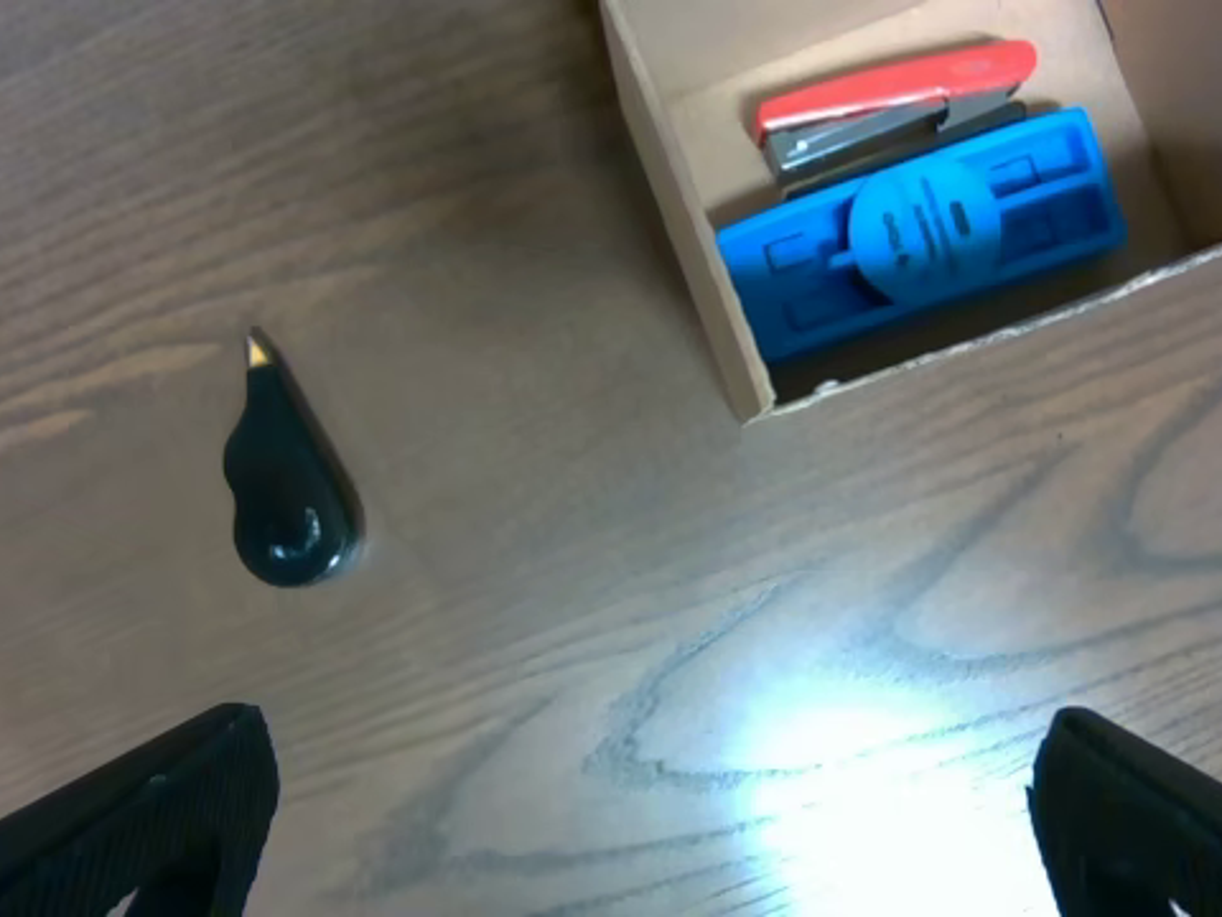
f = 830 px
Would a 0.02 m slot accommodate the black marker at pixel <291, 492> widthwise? No.
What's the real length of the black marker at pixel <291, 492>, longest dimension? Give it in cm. 9.7 cm.
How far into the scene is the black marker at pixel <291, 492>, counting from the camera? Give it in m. 0.310 m.
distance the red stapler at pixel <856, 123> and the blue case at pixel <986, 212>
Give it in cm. 5.7 cm.
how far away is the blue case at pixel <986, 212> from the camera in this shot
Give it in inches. 11.4 in.
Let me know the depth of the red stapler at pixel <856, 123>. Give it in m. 0.303 m.
